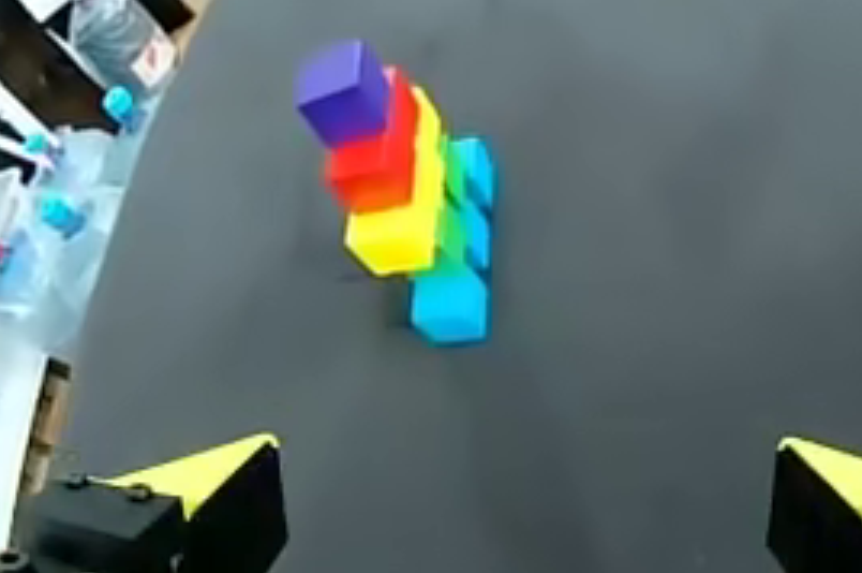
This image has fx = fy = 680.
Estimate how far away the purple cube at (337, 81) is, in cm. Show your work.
Actual size ≈ 4.1 cm
Edges: (325, 50), (361, 140)
Size in pixels = √((361 − 325)² + (140 − 50)²) = 97 px
Distance = focal length × actual size / size in pixels = 680 × 4.1 / 97 = 28.7 cm
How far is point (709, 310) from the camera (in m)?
0.324
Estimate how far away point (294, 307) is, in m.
0.403
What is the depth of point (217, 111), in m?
0.551
